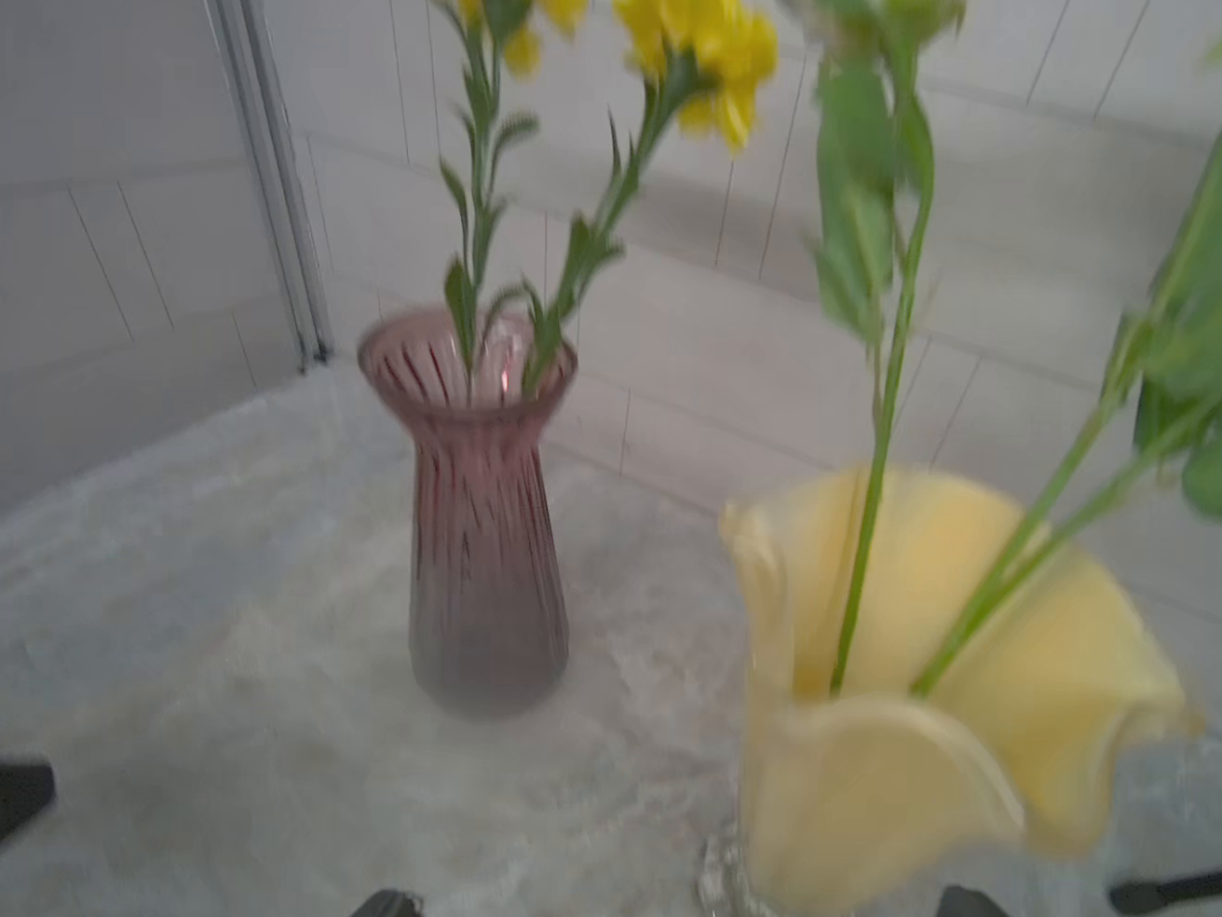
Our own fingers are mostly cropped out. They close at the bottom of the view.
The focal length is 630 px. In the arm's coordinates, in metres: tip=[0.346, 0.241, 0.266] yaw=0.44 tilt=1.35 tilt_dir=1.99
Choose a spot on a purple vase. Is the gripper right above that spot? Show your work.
Purple vase: at (488, 550)
Where the gripper would land: below the image
Error right in the image ~ -0.096 m
Error up in the image ~ 0.235 m
Image right, in the arm's axes = (cos(yaw), sin(yaw)) = (cos(0.44), sin(0.44)) = (0.905, 0.426)
Image up, in the arm's axes = (-sin(yaw), cos(yaw)) = (-0.426, 0.905)
Move = error right * image right + error up * image up = -0.096 * (0.905, 0.426) + 0.235 * (-0.426, 0.905) = (-0.187, 0.172) m
Goal = tip + move = (0.346, 0.241) + (-0.187, 0.172) = (0.159, 0.413) m
Length of the move = sqrt((-0.187)**2 + 0.172**2) = 0.254 m
Lined up (within 0.02 m)? 0.254 >= 0.02, so no
